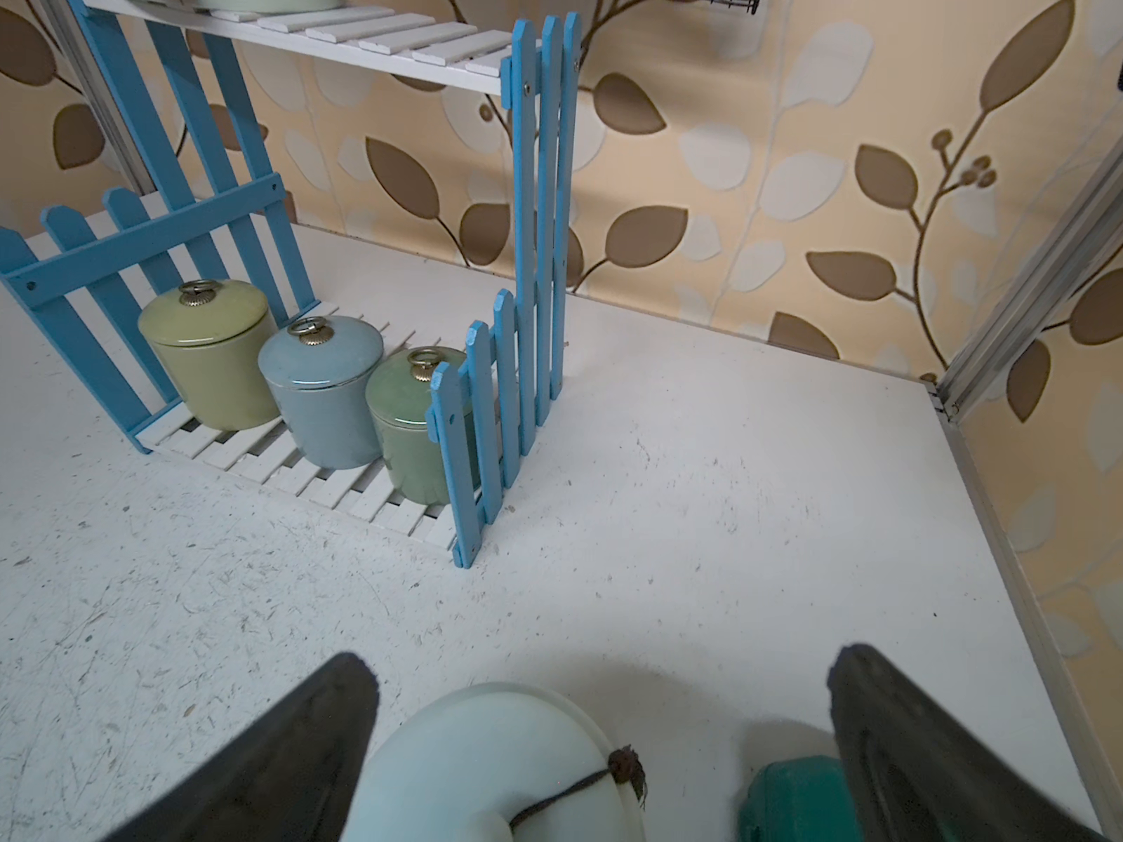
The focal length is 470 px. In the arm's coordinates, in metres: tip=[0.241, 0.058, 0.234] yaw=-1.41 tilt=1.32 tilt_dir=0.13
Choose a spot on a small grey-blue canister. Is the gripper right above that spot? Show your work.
Small grey-blue canister: pixel (319, 361)
Where the gripper would land: (564, 815)
Error right in the image ≈ -0.182 m
Error up in the image ≈ 0.228 m
Image right, in the arm's axes = (cos(yaw), sin(yaw)) = (cos(-1.41), sin(-1.41)) = (0.160, -0.987)
Image up, in the arm's axes = (-sin(yaw), cos(yaw)) = (0.987, 0.160)
Move = error right * image right + error up * image up = -0.182 * (0.160, -0.987) + 0.228 * (0.987, 0.160) = (0.196, 0.216) m
Target = tip + move = (0.241, 0.058) + (0.196, 0.216) = (0.437, 0.274) m
Length of the move = sqrt(0.196^2 + 0.216^2) = 0.292 m
Lined up (within 0.02 m)? 0.292 >= 0.02, so no
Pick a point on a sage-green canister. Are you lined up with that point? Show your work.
Sage-green canister: pixel (207, 325)
Where the gripper would land: (564, 815)
Error right in the image ≈ -0.272 m
Error up in the image ≈ 0.254 m
Image right, in the arm's axes = (cos(yaw), sin(yaw)) = (cos(-1.41), sin(-1.41)) = (0.160, -0.987)
Image up, in the arm's axes = (-sin(yaw), cos(yaw)) = (0.987, 0.160)
Move = error right * image right + error up * image up = -0.272 * (0.160, -0.987) + 0.254 * (0.987, 0.160) = (0.207, 0.309) m
Target = tip + move = (0.241, 0.058) + (0.207, 0.309) = (0.448, 0.367) m
Length of the move = sqrt(0.207^2 + 0.309^2) = 0.372 m
Lined up (within 0.02 m)? 0.372 >= 0.02, so no
